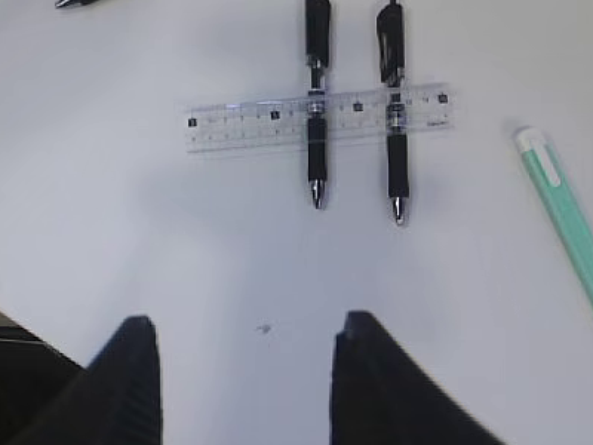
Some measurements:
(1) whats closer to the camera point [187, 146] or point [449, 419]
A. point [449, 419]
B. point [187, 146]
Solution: A.
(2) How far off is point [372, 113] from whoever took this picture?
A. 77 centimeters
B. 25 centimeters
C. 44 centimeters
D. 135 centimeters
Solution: C.
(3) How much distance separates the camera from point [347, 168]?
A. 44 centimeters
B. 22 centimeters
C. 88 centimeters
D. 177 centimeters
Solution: A.
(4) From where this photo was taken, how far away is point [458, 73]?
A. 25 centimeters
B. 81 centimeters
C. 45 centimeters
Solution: C.
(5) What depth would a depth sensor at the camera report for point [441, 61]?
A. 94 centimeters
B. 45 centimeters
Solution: B.
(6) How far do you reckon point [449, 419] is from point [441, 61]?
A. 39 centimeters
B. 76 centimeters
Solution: A.
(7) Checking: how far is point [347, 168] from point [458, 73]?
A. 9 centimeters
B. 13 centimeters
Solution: A.
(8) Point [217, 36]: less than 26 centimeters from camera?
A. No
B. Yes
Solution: A.
